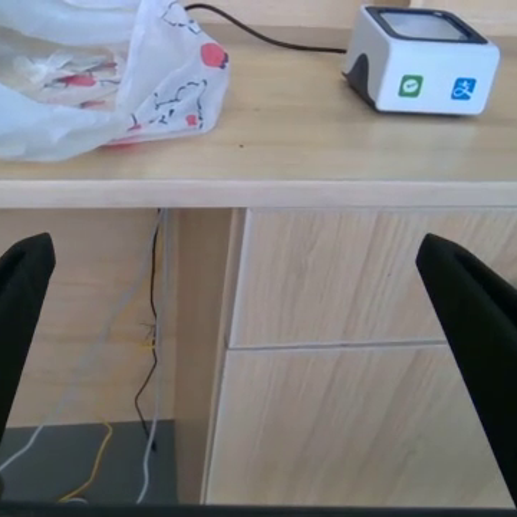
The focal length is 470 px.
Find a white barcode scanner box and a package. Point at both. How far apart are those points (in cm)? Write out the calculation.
White barcode scanner box: pixel (421, 65), depth ≈ 37.5 cm
Package: pixel (69, 71), depth ≈ 38.6 cm
Difference across the image ≈ 28.7 cm
Depth difference = 38.6 − 37.5 = 1.1 cm
Straight-line distance = √(difference across the image² + depth difference²) = √(28.7² + 1.1²) = 28.7 cm
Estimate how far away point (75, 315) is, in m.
0.94
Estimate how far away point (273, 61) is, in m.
0.48
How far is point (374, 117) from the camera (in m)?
0.38
